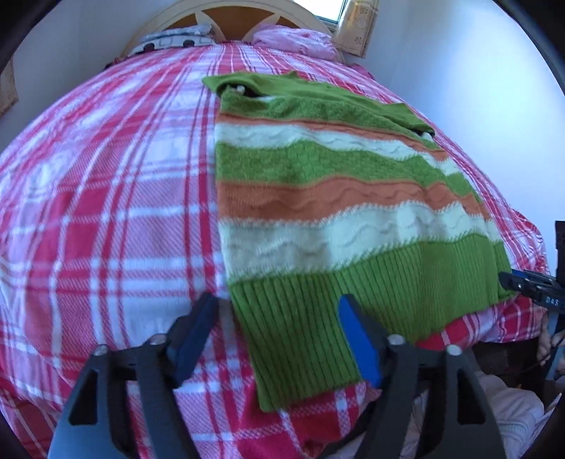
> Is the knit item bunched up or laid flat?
Laid mostly flat
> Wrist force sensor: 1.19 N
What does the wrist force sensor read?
The wrist force sensor reads 1.19 N.
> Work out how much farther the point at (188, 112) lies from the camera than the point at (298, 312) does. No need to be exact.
0.11 metres
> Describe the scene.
A green, white and brown striped knit item lies on a bed with a red, white and purple plaid bedspread. Pillows and a curved headboard are at the far end. Black gripper fingers reach in from the bottom, and part of another black device shows at the right.
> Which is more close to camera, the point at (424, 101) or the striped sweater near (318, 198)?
the striped sweater near (318, 198)
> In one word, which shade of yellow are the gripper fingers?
Black
